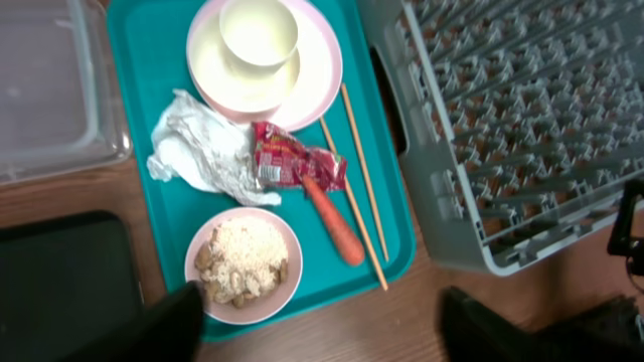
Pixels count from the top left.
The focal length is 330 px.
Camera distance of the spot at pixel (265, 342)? 0.384 meters.
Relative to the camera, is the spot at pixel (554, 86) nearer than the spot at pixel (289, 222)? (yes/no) no
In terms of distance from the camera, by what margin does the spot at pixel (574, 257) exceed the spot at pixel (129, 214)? The gap is 0.164 meters.
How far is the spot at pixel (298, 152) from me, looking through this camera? The camera is 0.381 meters from the spot at pixel (298, 152).
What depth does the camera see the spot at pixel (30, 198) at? Close to 0.333 meters.
